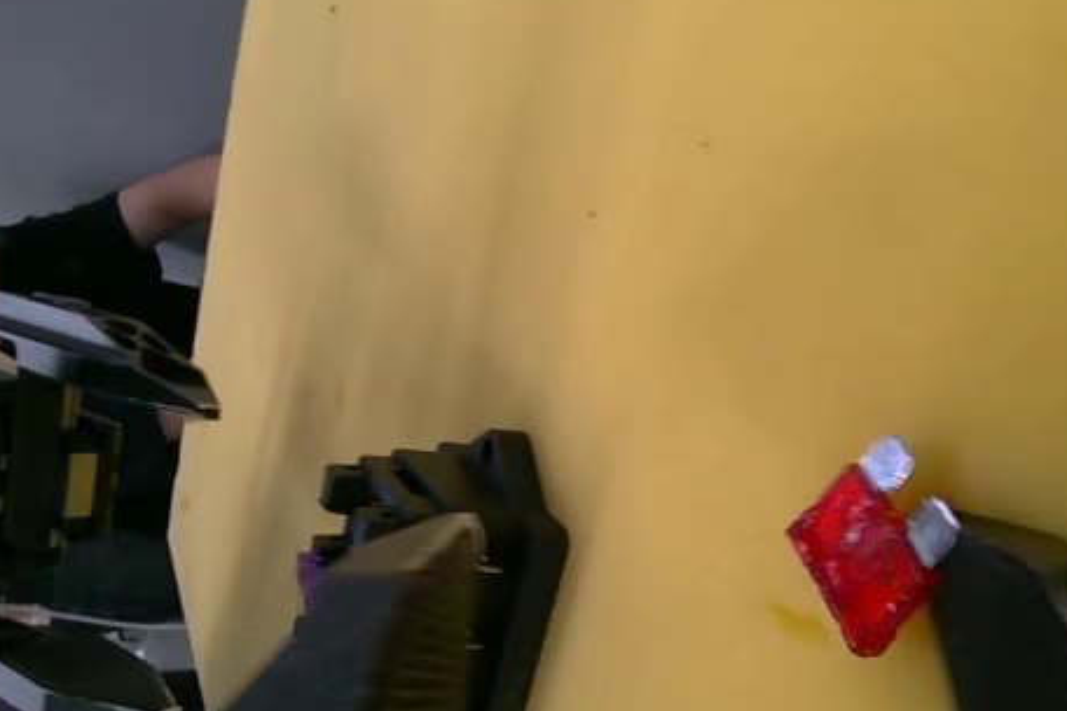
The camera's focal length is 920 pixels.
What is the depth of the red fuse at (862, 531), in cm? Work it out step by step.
True span ≈ 1.5 cm
Edges: (824, 493), (927, 595)
Apparent span = √((927 − 824)² + (595 − 493)²) = 145 px
Distance from the camera = focal length × true span / apparent span = 920 × 1.5 / 145 = 9.5 cm
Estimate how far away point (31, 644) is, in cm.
22.5
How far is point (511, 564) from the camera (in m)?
0.159
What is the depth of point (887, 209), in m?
0.105
